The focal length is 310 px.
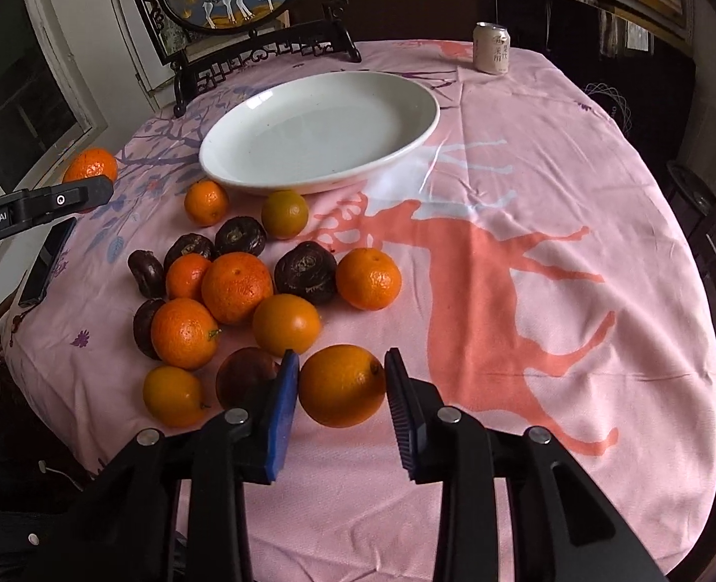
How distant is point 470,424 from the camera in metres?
0.074

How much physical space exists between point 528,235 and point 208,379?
0.787 feet

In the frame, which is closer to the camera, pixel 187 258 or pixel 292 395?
pixel 292 395

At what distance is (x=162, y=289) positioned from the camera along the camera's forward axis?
20.8cm

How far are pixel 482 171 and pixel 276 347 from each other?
0.730ft

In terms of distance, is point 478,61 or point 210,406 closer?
point 210,406

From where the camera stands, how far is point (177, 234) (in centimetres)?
25.4

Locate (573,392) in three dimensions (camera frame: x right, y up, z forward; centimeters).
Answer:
(12.2, -5.8, 13.6)

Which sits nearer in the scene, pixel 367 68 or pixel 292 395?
pixel 292 395

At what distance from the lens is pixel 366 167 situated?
0.699ft

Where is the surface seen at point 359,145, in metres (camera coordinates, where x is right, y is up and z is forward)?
(0.003, 0.143, 0.279)

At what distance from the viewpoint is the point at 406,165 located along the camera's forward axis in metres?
0.258

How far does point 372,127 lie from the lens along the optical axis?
0.971 feet

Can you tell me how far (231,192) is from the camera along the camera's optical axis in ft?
0.893

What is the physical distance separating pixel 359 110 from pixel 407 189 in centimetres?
15.8

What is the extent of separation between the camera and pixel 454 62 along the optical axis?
42.3 cm

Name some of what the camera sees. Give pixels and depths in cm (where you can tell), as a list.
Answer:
- plate [398,144]
- pink tablecloth [548,204]: 21.2 cm
- smooth orange [342,386]: 11.3 cm
- drink can [492,49]: 34.8 cm

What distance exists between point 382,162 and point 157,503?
0.231 m
